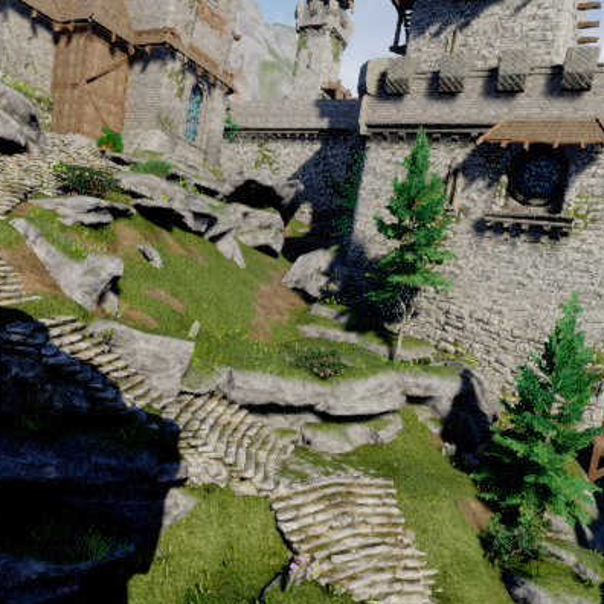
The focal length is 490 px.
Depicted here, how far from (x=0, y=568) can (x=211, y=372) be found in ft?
26.5

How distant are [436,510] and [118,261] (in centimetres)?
1313

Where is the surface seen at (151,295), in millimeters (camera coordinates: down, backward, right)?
(-178, -19146, -5603)

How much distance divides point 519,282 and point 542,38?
1603cm

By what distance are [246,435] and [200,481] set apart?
2.99 metres

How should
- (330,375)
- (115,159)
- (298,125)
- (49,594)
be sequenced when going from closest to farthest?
1. (49,594)
2. (330,375)
3. (115,159)
4. (298,125)

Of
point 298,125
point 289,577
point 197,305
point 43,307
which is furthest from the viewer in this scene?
point 298,125

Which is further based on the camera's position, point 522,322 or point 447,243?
point 447,243

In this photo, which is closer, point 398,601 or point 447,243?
point 398,601

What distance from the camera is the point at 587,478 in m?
19.4

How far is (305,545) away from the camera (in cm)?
1245

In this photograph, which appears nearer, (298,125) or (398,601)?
(398,601)

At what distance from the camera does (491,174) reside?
25.1 metres

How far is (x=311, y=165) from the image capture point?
46154 millimetres

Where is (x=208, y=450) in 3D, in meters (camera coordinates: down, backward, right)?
(4.11, -13.35, -2.53)

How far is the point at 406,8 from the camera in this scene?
36.1m

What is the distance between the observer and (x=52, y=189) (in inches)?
808

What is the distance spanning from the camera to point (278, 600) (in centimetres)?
1079

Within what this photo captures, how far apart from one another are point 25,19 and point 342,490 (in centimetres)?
3273

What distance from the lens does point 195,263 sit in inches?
939

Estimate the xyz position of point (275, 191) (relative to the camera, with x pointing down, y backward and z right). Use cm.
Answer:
(-770, -3569, -173)

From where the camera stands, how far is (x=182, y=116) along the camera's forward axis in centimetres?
3439

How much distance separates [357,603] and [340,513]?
102 inches
